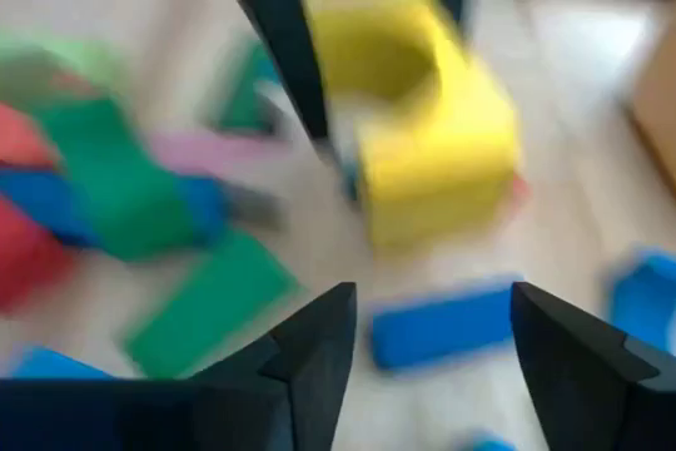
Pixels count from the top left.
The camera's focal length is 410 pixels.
If you scanned the image starting at its left edge, which would you reach last, the yellow arch block at 438,150 or the green bar at 240,279?
the yellow arch block
Which has less clearance from the photo's bottom edge, the green bar at 240,279 or the yellow arch block at 438,150?
the green bar
Suppose the robot spins its wrist half a turn around the camera's viewing axis. Would the green bar at 240,279 then appear left or right of the yellow arch block at 438,150?
right
Treating the image as a 2D array with row 0 at the bottom, is the yellow arch block at 438,150 in a lower-numbered row than the green bar at 240,279?
no
